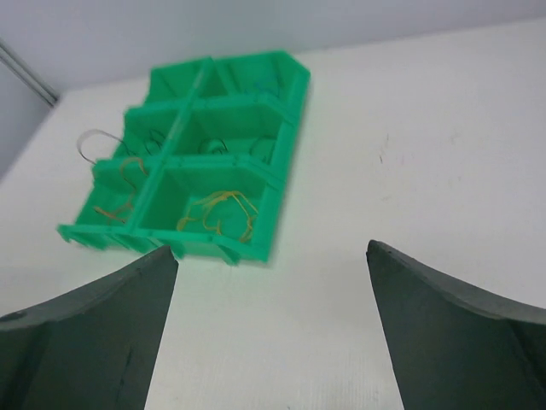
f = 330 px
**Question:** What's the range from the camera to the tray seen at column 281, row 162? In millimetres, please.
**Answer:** Around 472 mm.

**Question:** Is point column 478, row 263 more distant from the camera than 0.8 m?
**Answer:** no

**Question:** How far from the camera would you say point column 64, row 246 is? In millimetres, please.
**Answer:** I'd estimate 567 mm.

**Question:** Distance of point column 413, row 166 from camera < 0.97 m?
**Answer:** yes

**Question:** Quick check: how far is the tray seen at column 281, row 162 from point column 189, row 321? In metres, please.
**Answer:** The distance is about 0.246 m.

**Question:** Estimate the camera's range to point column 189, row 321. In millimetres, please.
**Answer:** It's about 428 mm away.

